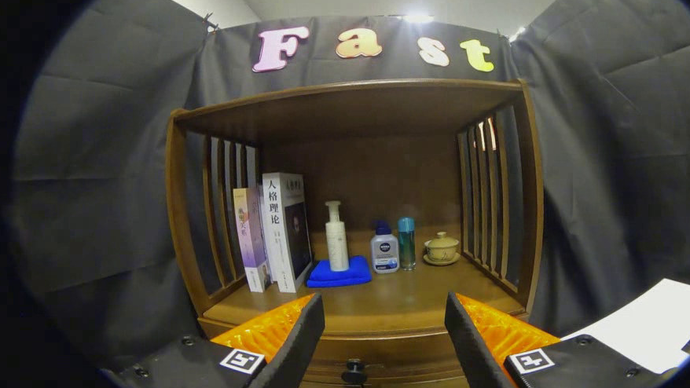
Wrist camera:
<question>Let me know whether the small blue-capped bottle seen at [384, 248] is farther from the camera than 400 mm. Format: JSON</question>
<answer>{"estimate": true}</answer>
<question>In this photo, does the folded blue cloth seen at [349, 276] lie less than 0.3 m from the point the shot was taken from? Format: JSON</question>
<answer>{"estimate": false}</answer>
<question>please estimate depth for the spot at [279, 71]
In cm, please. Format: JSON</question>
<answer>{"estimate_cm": 107.2}</answer>
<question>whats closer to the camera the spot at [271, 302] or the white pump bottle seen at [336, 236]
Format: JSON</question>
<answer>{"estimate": "spot at [271, 302]"}</answer>
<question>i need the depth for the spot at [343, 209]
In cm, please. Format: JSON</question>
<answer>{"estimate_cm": 66.9}</answer>
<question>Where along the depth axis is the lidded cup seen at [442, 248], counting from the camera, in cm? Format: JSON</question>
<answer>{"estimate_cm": 54.5}</answer>
